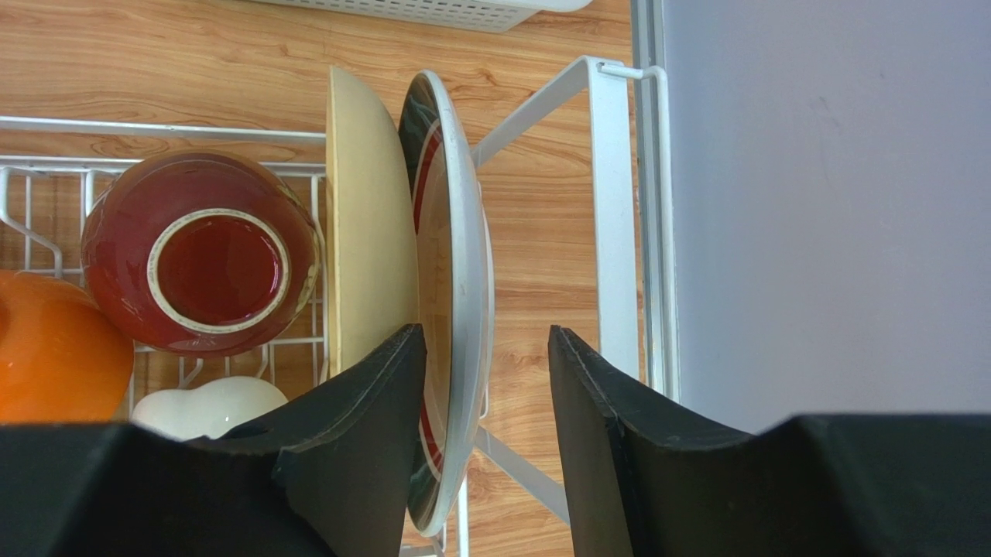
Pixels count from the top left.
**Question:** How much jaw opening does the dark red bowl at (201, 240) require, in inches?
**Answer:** Approximately 4 inches.

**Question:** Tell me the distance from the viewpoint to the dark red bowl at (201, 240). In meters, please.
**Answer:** The camera is 0.22 meters from the dark red bowl at (201, 240).

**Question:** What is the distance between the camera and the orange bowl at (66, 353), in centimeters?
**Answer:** That's 23 centimeters.

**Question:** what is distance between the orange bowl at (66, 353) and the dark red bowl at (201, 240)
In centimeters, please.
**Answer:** Approximately 9 centimeters.

